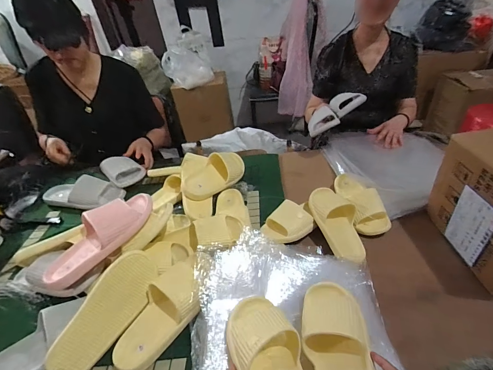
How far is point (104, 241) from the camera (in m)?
0.56
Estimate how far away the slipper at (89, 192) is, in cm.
91.7
